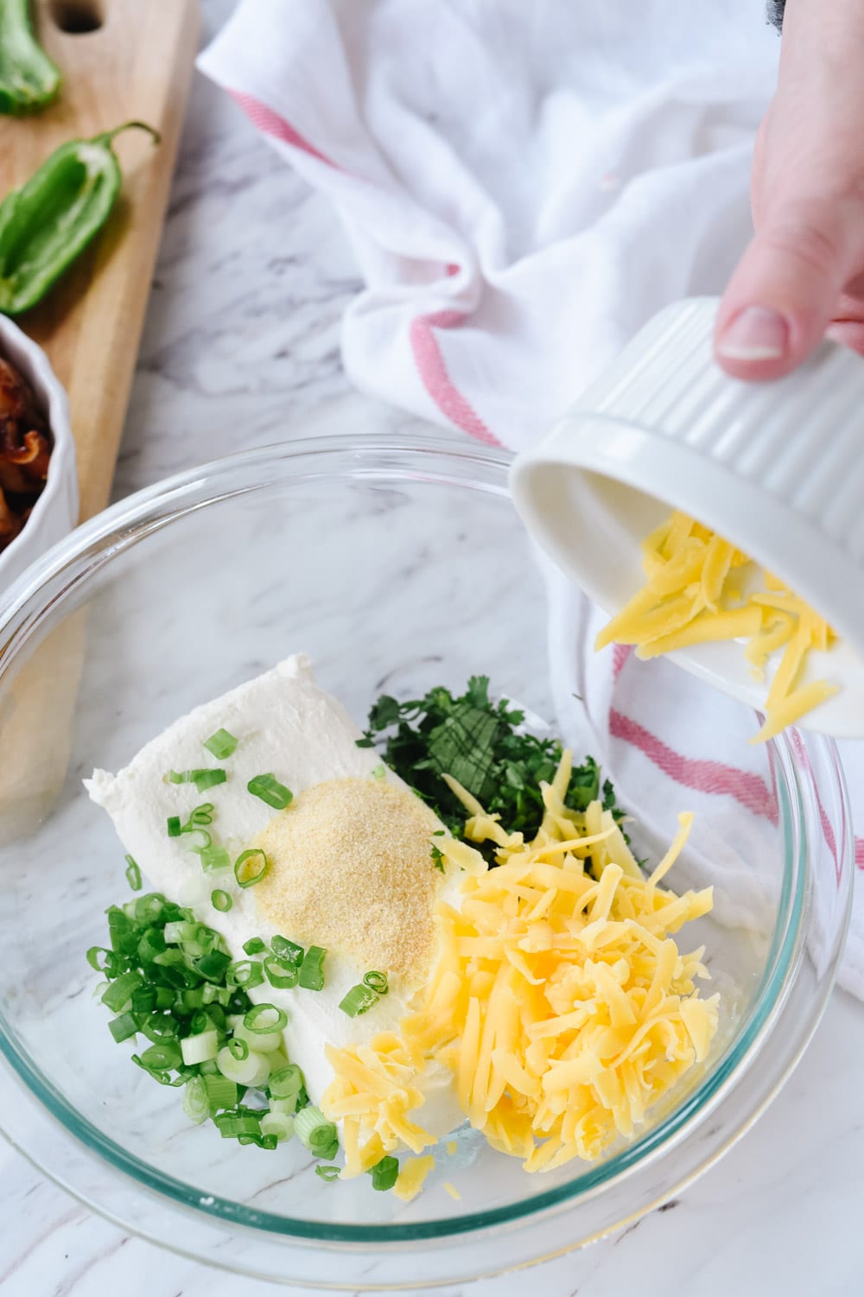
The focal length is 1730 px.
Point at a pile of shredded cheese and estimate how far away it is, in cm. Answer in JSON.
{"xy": [540, 998], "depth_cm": 37.1}
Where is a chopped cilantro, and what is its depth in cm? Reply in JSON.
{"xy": [478, 759], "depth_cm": 42.6}
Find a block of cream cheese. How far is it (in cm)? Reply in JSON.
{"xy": [299, 846], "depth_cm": 39.7}
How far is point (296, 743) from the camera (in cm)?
41.2
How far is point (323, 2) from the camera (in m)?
0.496
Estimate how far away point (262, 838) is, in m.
0.401
